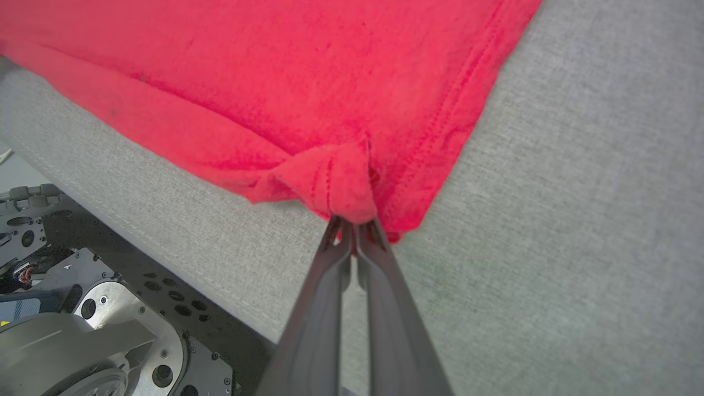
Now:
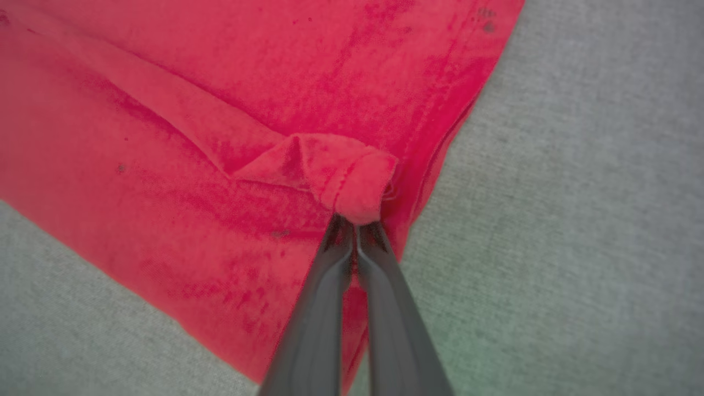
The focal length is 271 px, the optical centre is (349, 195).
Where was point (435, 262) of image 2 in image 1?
[549, 35]
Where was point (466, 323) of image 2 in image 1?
[574, 79]
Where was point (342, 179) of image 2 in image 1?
moved
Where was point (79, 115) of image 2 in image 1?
out of view
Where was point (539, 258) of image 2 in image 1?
[627, 40]
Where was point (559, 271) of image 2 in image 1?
[642, 51]
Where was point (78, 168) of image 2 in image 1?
out of view
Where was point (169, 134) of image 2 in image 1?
out of view
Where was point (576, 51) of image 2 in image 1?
out of view
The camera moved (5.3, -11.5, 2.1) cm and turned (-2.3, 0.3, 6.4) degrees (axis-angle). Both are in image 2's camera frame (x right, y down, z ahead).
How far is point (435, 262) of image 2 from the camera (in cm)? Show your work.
Match in image 1: (549, 35)
Lens distortion: too large to triangulate
Estimated depth ~ 10.0 cm
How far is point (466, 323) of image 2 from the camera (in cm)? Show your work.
Match in image 1: (574, 79)
Lens distortion: too large to triangulate
Estimated depth ~ 9.7 cm
